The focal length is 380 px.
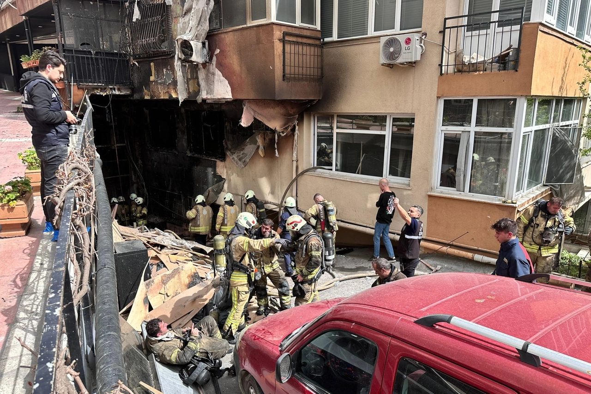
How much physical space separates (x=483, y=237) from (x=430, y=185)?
4.62 ft

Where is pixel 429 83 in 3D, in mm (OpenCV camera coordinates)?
(2638, -2233, 7598)

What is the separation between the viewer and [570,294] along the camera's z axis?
8.23 ft

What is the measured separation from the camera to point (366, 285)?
7.50 meters

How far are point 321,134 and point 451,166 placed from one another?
3376 mm

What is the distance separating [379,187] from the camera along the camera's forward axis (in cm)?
816

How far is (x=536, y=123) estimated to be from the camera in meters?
7.57

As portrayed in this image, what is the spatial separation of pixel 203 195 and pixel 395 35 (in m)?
8.52

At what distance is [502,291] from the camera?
260 cm

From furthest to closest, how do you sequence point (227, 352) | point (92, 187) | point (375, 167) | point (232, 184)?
point (232, 184), point (375, 167), point (227, 352), point (92, 187)

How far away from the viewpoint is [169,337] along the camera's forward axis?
4.84 meters

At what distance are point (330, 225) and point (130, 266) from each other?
4212 mm

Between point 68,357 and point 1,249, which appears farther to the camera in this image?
point 1,249

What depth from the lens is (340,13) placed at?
8820mm

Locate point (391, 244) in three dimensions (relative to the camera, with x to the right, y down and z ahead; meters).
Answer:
(2.21, 1.08, 8.83)

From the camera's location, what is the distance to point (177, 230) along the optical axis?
53.3 ft

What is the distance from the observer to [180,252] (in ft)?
30.6

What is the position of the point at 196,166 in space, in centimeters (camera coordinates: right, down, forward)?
(-358, -110, 1391)

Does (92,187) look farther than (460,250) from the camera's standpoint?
No

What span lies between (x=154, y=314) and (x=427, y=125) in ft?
20.0

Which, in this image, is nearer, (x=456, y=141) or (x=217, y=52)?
(x=456, y=141)

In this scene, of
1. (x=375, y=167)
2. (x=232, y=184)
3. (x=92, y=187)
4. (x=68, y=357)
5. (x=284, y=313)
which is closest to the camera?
(x=68, y=357)

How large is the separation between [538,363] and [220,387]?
165 inches
